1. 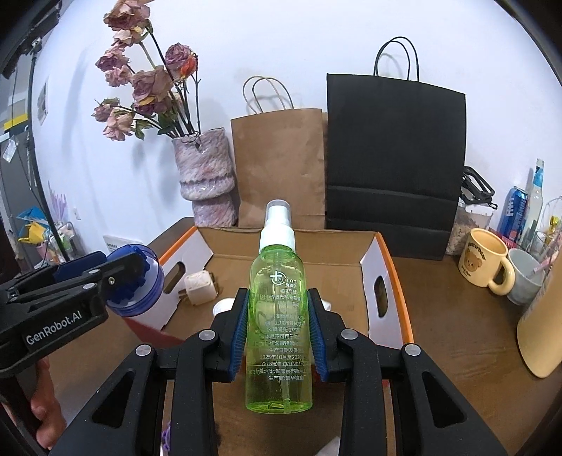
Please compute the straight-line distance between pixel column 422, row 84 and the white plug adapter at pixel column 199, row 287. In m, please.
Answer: Approximately 0.475 metres
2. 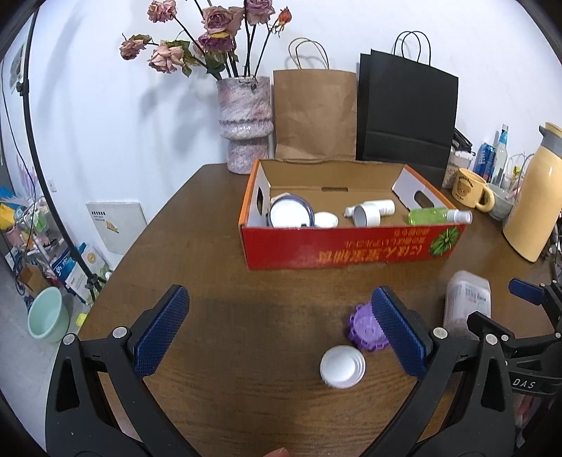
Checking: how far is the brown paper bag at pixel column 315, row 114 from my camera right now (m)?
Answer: Approximately 0.465 metres
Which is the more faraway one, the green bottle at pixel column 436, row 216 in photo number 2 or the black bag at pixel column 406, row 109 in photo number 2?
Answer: The black bag
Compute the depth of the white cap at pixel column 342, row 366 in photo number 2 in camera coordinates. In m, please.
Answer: Approximately 0.155 metres
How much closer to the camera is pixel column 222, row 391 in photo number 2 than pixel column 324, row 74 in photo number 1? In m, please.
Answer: 0.196 metres
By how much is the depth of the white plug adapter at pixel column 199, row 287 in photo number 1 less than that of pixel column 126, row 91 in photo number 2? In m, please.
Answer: 0.186 metres
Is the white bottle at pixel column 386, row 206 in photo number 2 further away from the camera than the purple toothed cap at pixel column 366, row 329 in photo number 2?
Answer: Yes
